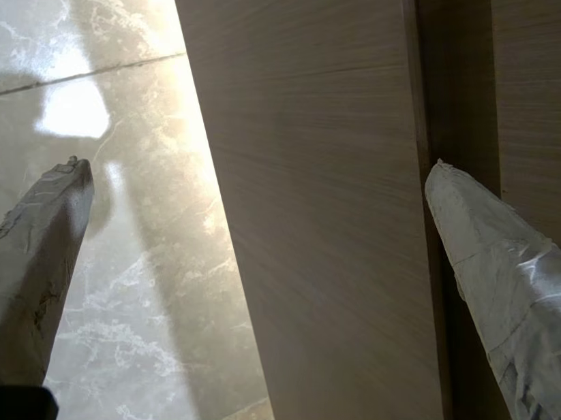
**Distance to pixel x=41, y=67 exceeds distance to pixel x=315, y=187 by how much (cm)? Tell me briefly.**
The distance from the camera to pixel x=41, y=67 exceeds that to pixel x=315, y=187 by 25.0 cm.

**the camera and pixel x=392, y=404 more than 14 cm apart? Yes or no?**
Yes

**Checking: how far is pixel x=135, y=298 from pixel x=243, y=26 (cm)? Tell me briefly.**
The actual distance between pixel x=135, y=298 and pixel x=243, y=26 is close to 46.2 cm.

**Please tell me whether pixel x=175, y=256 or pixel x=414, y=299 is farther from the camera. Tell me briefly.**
For pixel x=175, y=256 versus pixel x=414, y=299, the deeper object is pixel x=175, y=256.

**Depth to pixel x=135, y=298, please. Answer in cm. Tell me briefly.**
The z-distance from the camera to pixel x=135, y=298 is 60.8 cm.

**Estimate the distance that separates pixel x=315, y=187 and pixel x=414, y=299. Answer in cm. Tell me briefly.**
The distance separating pixel x=315, y=187 and pixel x=414, y=299 is roughly 7.9 cm.

